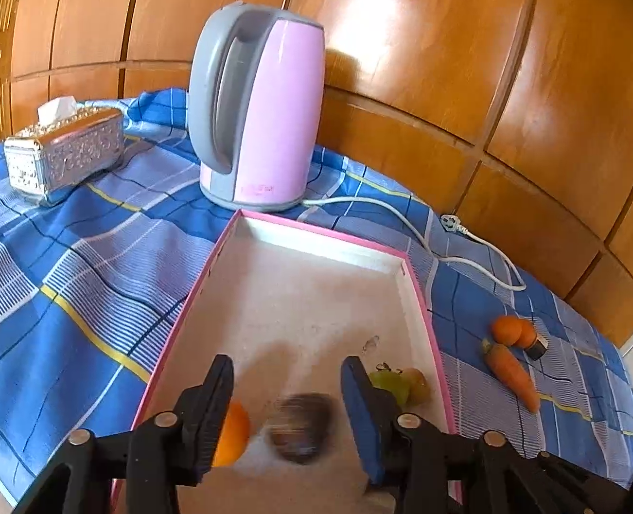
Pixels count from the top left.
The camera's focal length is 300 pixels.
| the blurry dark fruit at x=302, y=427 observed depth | 0.153 meters |
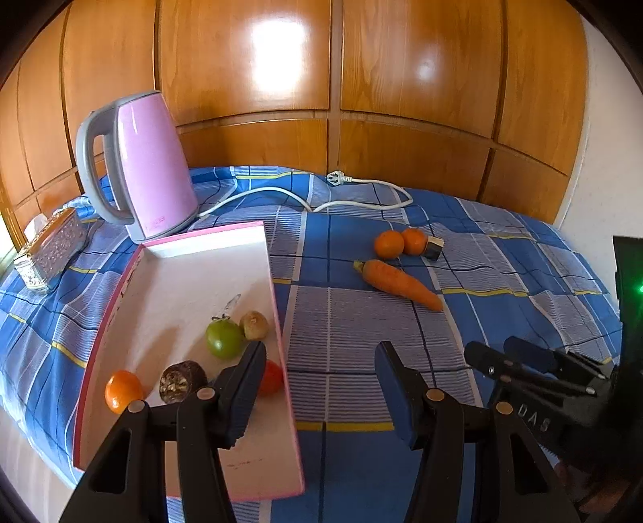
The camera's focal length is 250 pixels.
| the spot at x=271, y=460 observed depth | 0.133 meters |
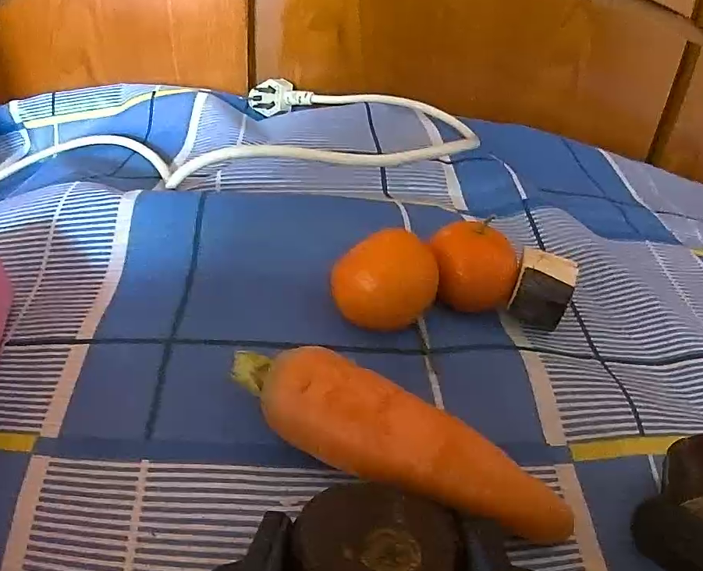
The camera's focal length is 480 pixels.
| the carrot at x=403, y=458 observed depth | 0.113 meters |
